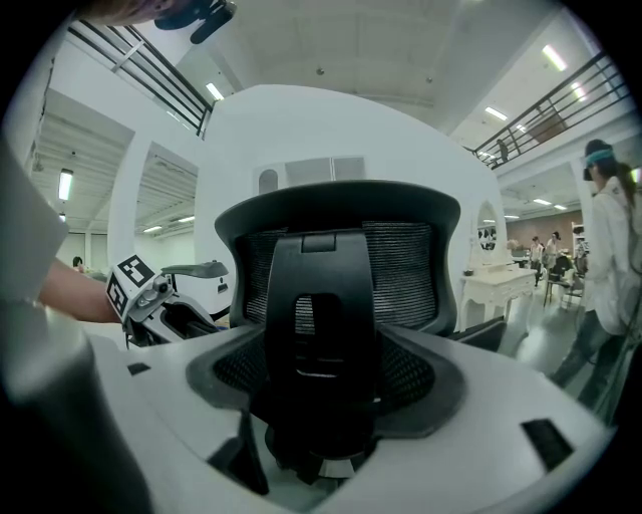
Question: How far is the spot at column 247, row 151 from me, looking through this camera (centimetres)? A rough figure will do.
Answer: About 141 centimetres

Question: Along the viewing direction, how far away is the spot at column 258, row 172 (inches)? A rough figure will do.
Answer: About 48 inches

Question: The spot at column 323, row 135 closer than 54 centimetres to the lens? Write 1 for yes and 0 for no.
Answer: 0

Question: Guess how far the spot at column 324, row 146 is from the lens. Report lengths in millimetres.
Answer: About 1269 millimetres

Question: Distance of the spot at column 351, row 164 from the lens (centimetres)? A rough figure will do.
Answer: About 122 centimetres

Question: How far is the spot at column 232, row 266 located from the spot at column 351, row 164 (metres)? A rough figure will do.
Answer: About 1.54 metres

